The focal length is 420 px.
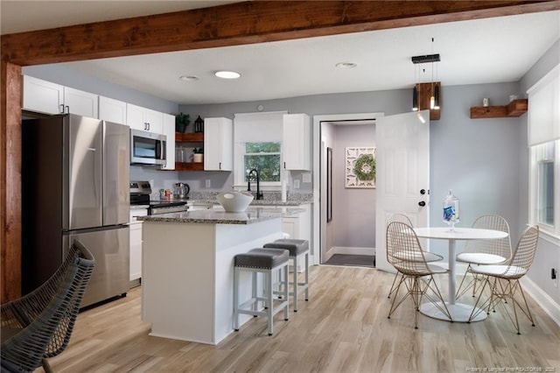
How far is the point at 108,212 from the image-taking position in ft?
13.4

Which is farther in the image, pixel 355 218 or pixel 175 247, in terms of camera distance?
pixel 355 218

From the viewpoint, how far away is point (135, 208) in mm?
4656

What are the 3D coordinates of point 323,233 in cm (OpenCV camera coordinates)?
(63, 69, 621)

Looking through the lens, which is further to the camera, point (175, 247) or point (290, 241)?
point (290, 241)

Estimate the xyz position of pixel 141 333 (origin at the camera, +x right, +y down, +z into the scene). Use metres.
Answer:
(-1.06, 1.12, 3.24)

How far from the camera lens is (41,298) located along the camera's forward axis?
7.06 feet

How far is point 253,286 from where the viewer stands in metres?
3.68

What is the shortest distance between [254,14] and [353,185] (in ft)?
15.4

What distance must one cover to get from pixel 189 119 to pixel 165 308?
403cm

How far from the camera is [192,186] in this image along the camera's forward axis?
22.2 feet

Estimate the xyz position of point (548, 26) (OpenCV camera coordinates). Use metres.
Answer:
(2.14, -1.27, 3.39)

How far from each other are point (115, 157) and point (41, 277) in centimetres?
126

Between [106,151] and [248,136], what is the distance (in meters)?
2.72

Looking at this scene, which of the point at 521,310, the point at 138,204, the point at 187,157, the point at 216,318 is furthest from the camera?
the point at 187,157

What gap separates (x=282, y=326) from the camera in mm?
3383

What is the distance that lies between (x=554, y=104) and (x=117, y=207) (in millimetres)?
4096

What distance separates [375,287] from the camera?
4652 millimetres

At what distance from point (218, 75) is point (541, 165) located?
11.8 feet

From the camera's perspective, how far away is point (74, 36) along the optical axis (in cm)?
334

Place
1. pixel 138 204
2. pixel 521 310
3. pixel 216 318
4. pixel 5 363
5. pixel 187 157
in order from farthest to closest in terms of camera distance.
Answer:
1. pixel 187 157
2. pixel 138 204
3. pixel 521 310
4. pixel 216 318
5. pixel 5 363

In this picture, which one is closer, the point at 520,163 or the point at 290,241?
the point at 290,241

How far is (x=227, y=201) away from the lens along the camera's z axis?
143 inches
